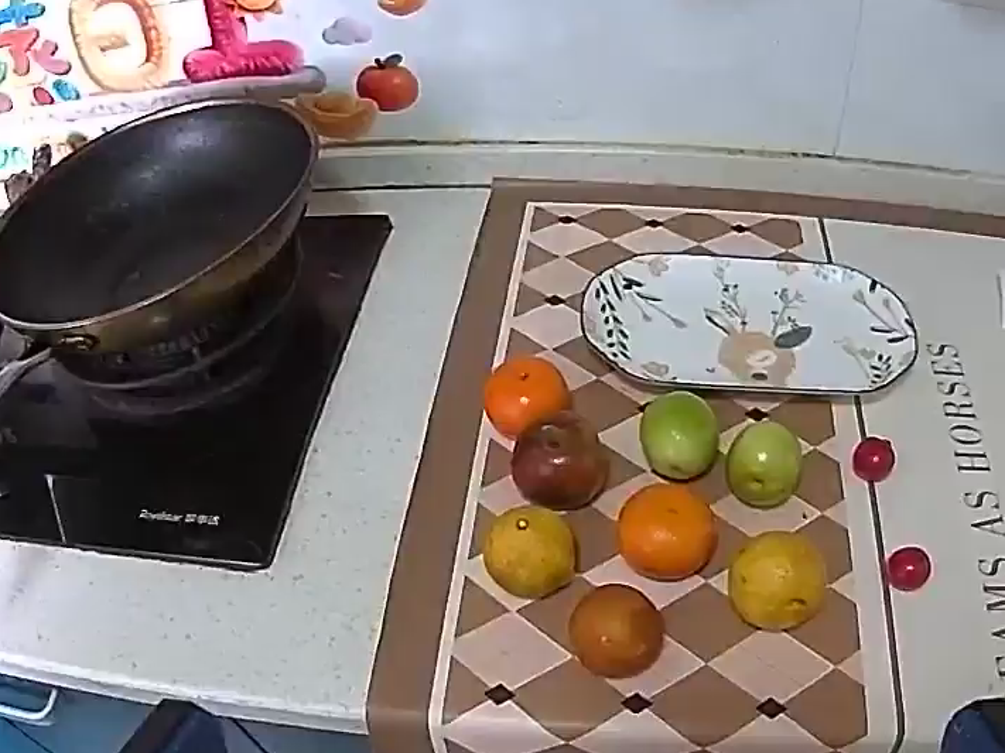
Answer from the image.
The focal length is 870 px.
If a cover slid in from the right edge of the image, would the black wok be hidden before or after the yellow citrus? After
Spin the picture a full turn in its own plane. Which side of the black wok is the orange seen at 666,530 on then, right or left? Right
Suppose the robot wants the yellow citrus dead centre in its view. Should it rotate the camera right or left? Right
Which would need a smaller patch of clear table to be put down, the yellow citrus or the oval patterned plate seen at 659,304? The yellow citrus
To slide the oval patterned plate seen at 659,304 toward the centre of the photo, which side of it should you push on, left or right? Right
